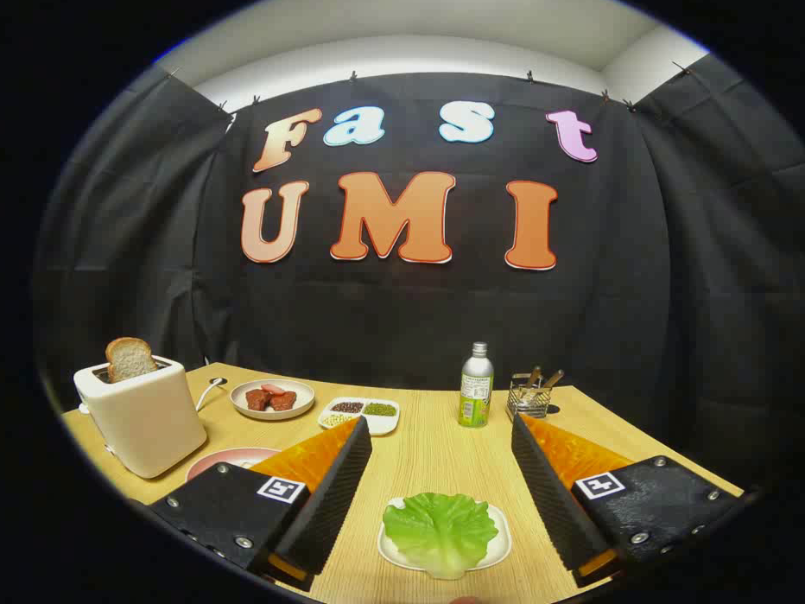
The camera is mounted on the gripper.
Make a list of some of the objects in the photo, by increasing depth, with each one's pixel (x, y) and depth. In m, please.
pink plate: [243, 457], 0.281 m
white plate: [377, 424], 0.521 m
green bottle: [478, 371], 0.535 m
metal wire basket: [522, 397], 0.561 m
white plate: [305, 400], 0.577 m
purple letter sign: [570, 130], 0.758 m
orange letter sign: [421, 206], 0.802 m
orange letter sign: [530, 250], 0.810 m
orange letter sign: [292, 130], 0.811 m
orange letter sign: [254, 246], 0.851 m

